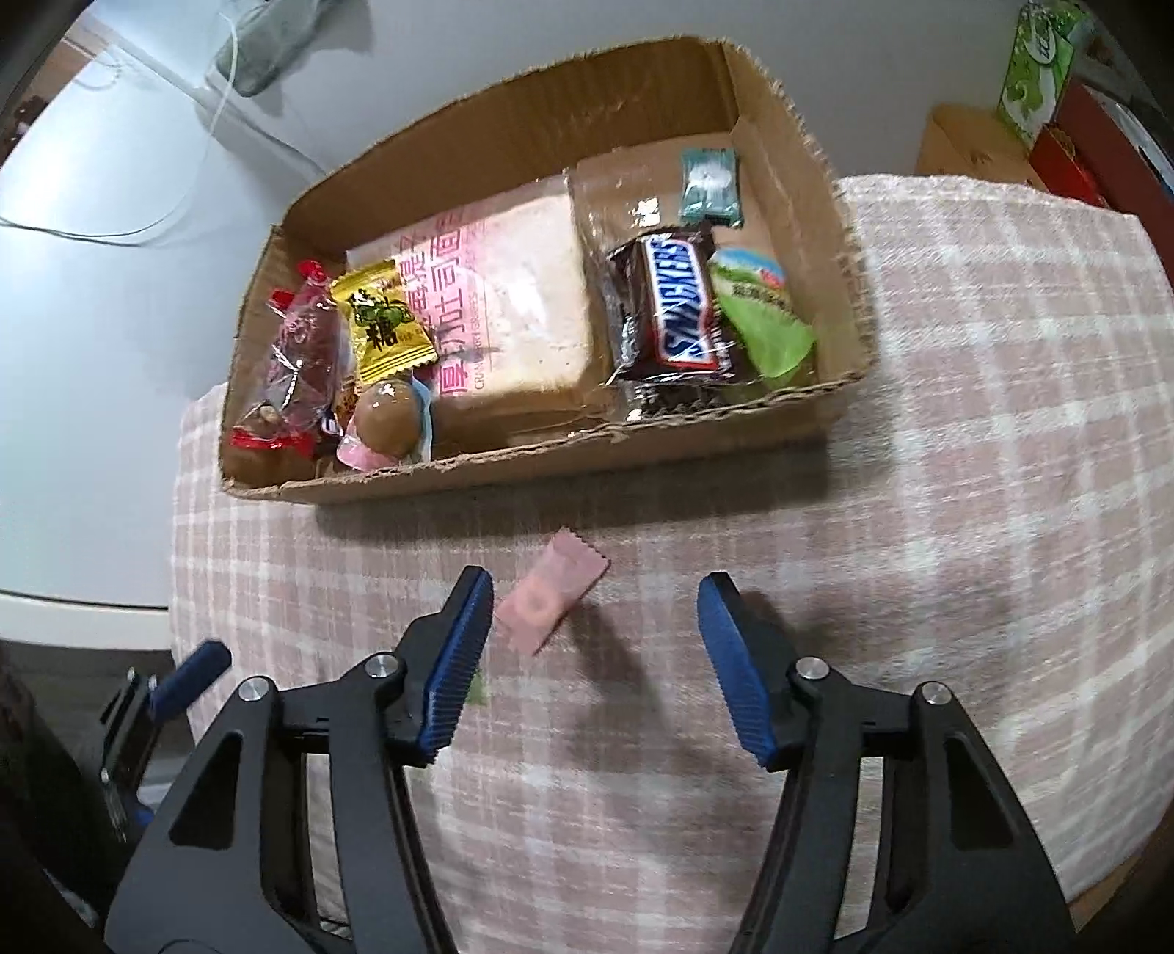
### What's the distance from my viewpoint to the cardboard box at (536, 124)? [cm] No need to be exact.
17 centimeters.

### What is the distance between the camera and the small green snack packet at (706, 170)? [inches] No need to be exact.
6 inches.

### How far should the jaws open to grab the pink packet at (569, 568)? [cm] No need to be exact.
2 centimeters.

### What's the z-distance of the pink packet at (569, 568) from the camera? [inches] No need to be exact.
6 inches.

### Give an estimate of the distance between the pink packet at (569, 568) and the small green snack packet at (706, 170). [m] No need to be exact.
0.17 meters.

